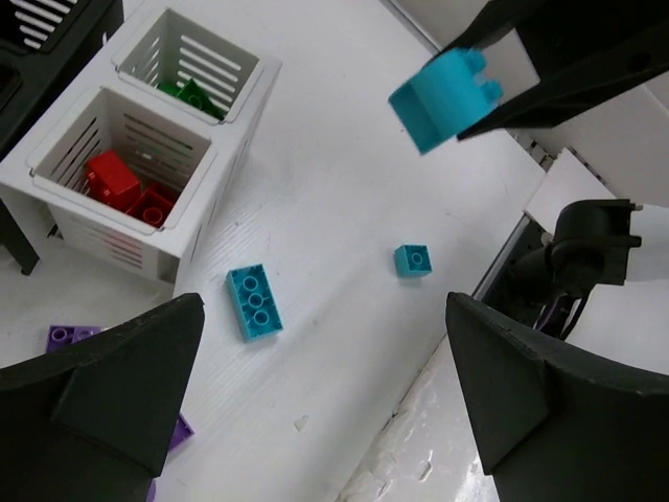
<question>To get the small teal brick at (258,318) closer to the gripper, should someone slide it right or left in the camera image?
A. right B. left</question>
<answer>A</answer>
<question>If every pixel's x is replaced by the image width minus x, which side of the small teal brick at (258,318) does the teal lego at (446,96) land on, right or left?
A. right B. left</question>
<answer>B</answer>
